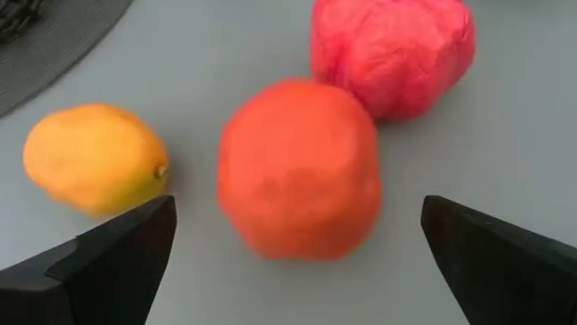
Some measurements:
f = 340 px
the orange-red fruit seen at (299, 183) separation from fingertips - 1.4 centimetres
